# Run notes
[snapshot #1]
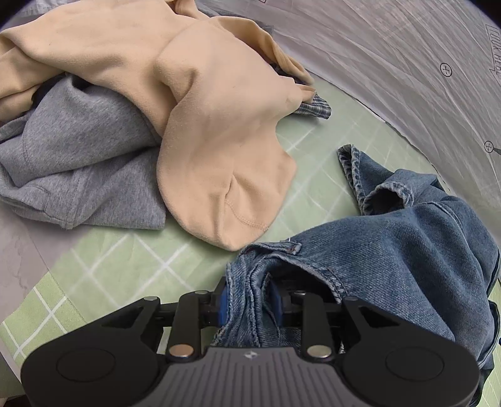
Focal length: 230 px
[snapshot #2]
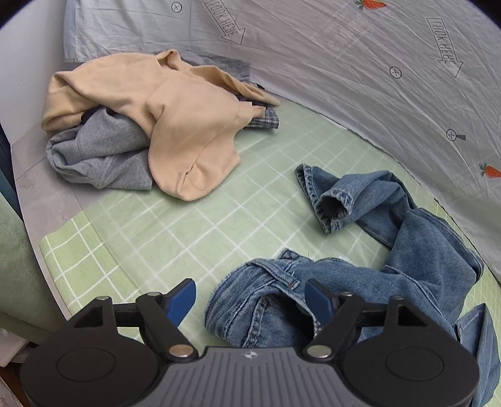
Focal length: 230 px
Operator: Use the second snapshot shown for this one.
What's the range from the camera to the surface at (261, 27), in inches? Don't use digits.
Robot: Fifteen inches.
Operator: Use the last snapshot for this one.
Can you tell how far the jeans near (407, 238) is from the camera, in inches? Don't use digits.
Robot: Eleven inches.
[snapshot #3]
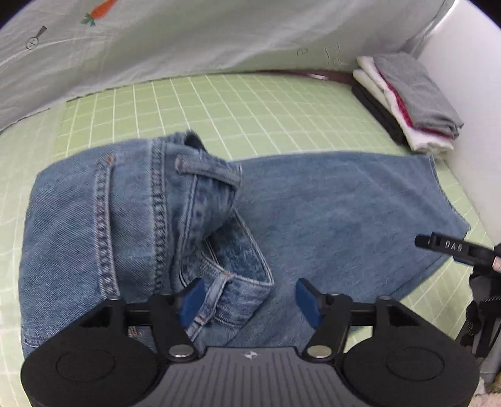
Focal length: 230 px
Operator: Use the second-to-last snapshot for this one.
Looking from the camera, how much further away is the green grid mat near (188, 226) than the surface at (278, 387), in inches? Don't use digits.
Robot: Nine inches.
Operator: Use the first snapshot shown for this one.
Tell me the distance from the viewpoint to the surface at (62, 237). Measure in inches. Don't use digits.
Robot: Six inches.
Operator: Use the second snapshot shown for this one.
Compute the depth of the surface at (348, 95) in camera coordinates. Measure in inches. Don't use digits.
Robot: Seventeen inches.
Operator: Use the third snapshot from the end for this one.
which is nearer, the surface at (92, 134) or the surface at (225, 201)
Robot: The surface at (92, 134).
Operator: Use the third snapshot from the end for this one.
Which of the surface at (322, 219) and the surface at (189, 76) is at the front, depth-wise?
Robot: The surface at (189, 76).
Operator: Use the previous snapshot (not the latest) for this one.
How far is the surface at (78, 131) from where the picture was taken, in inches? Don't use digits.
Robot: Ten inches.
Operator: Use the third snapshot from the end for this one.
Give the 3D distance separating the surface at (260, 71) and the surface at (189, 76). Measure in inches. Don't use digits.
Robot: Four inches.
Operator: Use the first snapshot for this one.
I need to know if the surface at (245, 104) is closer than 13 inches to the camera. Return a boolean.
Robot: True
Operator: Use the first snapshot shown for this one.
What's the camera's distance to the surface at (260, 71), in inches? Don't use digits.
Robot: Eight inches.
